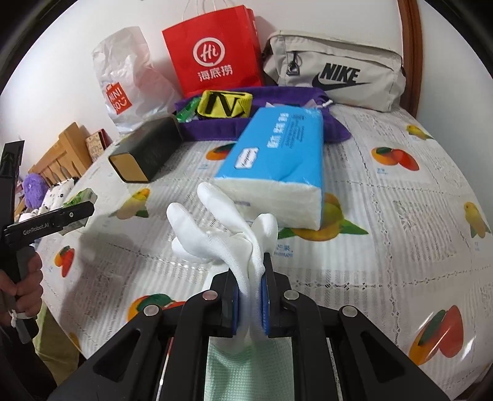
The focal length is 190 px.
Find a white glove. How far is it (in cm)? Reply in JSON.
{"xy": [234, 249], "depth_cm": 10.6}
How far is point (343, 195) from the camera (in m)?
0.184
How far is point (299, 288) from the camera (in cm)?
13.3
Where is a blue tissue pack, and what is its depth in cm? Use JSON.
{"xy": [277, 167], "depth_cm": 14.3}
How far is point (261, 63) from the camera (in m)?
0.388
